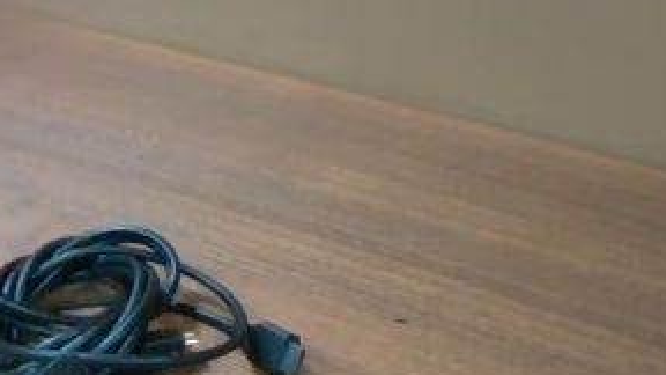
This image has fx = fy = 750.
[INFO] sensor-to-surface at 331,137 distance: 0.613 m.
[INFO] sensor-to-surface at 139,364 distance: 0.350 m.
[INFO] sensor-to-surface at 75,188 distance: 0.528 m.
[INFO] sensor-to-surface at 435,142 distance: 0.616 m.
